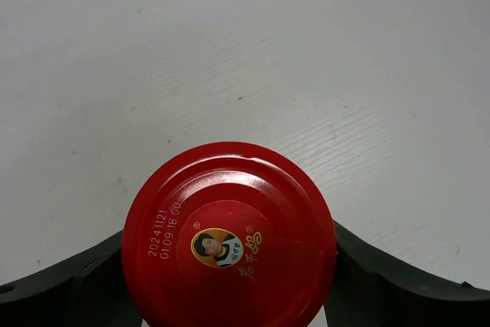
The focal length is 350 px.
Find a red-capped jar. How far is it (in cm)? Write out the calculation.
Location: (230, 252)
Edge pixels: (122, 251), (336, 251)
Apparent size = 336 - 122 = 214 px
Actual size ≈ 6.1 cm
Distance = focal length × actual size / apparent size = 350 × 6.1 / 214 = 10.0 cm
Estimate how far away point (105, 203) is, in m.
0.241
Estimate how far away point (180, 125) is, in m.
0.251
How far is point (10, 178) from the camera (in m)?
0.245
